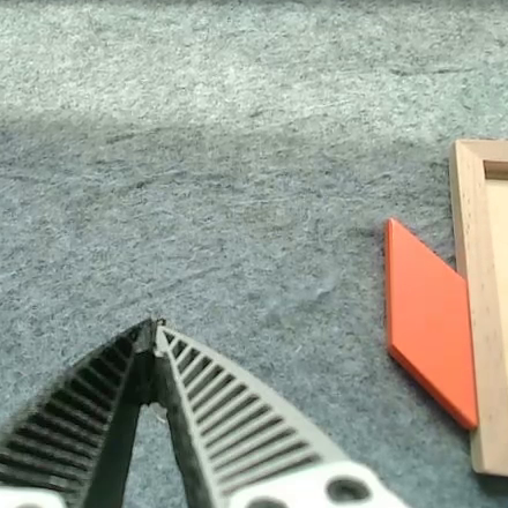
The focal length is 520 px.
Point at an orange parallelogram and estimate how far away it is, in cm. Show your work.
Position in the image: (431, 322)
Edges: (385, 327), (469, 320)
Apparent size = sqrt((469 - 385)^2 + (327 - 320)^2) = 84 px
Real size: about 2.7 cm
Depth = focal length * real size / apparent size = 520 * 2.7 / 84 = 16.7 cm
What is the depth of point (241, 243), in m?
0.20
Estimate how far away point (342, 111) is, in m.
0.22
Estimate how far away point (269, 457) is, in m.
0.08
